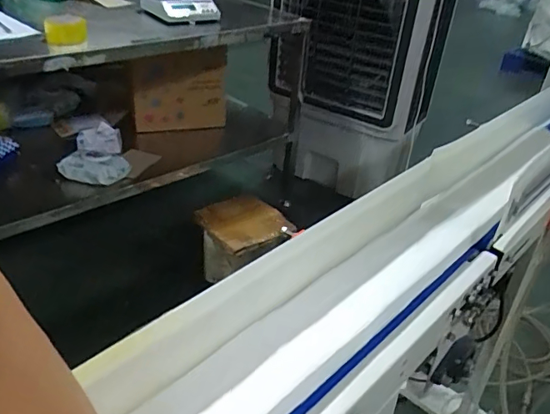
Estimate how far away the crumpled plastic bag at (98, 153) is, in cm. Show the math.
Edge pixels: (56, 165), (130, 165)
Real span ≈ 24.4 cm
Span in the image = 130 - 56 = 74 px
Focal length ≈ 480 px
Depth = focal length × real span / span in the image = 480 × 24.4 / 74 = 158.3 cm
